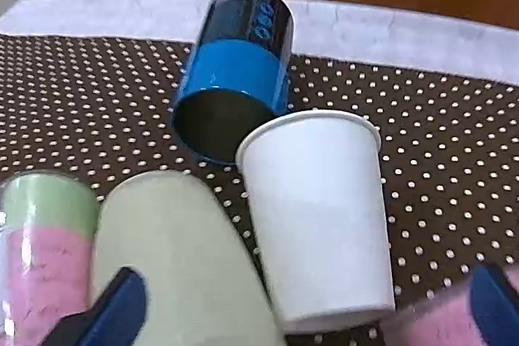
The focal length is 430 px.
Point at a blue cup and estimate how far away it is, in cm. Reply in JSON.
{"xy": [236, 73], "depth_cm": 23.1}
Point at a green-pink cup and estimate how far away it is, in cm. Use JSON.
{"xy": [40, 258], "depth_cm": 16.5}
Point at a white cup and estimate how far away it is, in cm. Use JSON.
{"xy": [320, 223], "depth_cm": 17.7}
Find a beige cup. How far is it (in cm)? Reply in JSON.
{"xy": [187, 300], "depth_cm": 14.4}
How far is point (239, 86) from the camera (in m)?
0.225
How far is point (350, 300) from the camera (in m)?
0.161
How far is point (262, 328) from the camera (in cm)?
14.7
